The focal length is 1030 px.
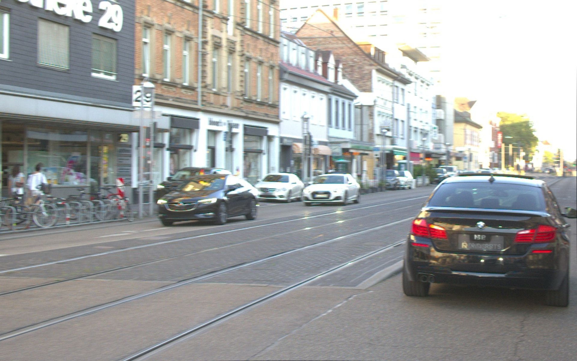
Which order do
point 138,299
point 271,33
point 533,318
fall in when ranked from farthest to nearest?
point 271,33 → point 138,299 → point 533,318

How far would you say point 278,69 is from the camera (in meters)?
60.7

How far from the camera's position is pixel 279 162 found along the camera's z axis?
61.5 metres

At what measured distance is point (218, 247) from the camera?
19598 mm

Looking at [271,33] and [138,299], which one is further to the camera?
[271,33]

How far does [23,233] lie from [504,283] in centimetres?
1735

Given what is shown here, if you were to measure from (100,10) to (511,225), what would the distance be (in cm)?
2929

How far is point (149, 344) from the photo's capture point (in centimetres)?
886

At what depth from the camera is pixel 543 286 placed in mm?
10493

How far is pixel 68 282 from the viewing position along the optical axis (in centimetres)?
1361

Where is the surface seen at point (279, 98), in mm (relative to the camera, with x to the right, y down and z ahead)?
(-441, -4597, 60970)

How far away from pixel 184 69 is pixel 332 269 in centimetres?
3167

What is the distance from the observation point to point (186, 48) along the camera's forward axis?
1821 inches

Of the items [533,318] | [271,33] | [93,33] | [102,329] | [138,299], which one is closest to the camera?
[102,329]

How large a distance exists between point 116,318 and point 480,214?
12.7 feet

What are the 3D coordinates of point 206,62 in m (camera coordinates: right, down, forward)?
(-3.78, -5.36, 48.66)

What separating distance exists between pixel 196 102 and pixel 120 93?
8.15 metres

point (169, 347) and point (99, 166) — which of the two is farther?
point (99, 166)

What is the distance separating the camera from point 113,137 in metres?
39.3

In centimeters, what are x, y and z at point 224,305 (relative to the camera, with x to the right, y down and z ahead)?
(-68, 140, 1127)

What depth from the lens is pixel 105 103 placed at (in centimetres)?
3503

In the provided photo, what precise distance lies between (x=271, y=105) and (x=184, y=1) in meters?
13.8

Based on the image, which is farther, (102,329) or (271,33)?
(271,33)
